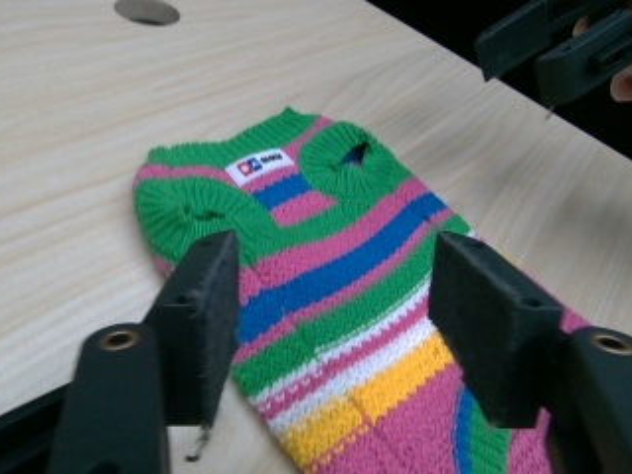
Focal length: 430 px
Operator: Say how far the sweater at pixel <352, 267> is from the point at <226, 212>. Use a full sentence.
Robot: The sweater at pixel <352, 267> and the point at <226, 212> sit about 2.6 inches from each other.
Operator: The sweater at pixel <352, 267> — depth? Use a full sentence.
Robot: The sweater at pixel <352, 267> is at a depth of 8.0 inches.
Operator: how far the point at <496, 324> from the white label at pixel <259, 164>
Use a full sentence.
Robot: Measured point to point, the point at <496, 324> and the white label at pixel <259, 164> are 6.9 inches apart.
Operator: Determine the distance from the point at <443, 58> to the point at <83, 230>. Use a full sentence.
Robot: A straight line from the point at <443, 58> to the point at <83, 230> would be 14.7 inches long.
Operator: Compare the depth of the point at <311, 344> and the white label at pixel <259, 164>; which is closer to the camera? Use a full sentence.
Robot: The nearer to the camera, of the point at <311, 344> and the white label at pixel <259, 164>, is the point at <311, 344>.
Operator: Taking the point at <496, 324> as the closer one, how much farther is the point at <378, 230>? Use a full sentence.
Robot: In this image, the point at <378, 230> is behind the point at <496, 324> by roughly 5.9 inches.
